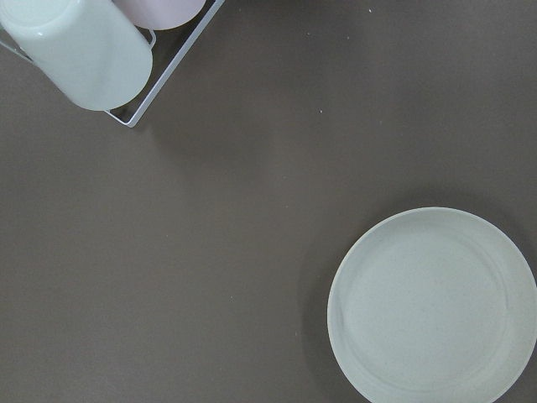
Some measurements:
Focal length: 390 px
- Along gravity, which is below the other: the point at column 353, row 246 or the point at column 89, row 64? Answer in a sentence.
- It's the point at column 353, row 246.
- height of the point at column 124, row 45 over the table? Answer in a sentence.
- Its height is 0.114 metres.
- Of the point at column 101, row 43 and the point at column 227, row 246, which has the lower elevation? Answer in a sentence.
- The point at column 227, row 246 is lower.
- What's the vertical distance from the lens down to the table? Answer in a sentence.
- It's 0.383 metres up.
